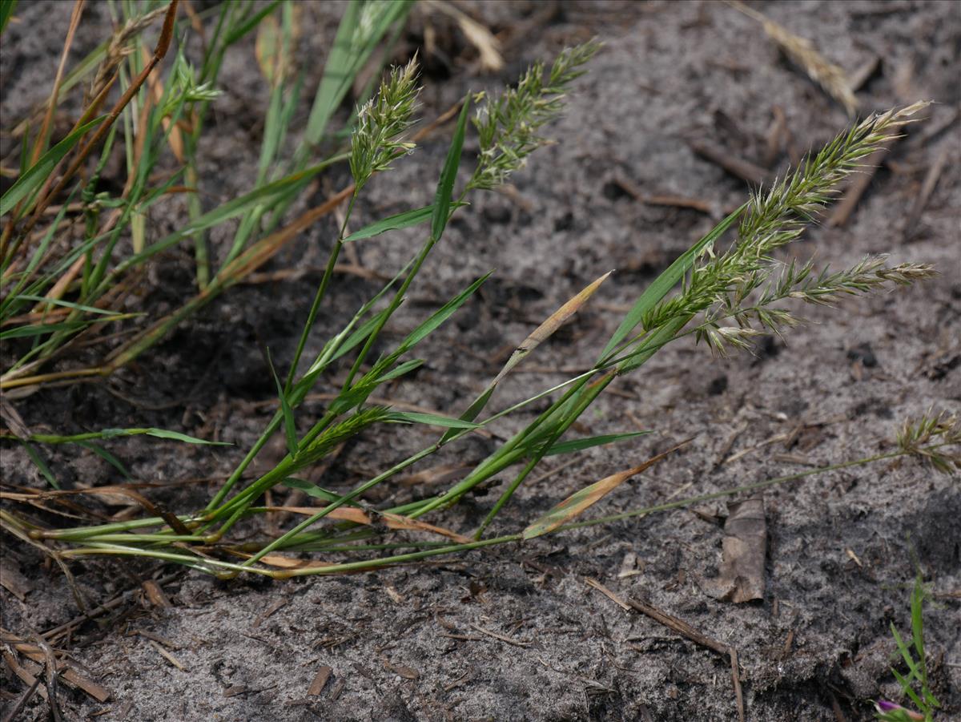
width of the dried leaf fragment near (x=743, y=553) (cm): 1
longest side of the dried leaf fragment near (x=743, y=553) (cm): 2
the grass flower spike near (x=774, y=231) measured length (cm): 6
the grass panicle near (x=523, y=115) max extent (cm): 4
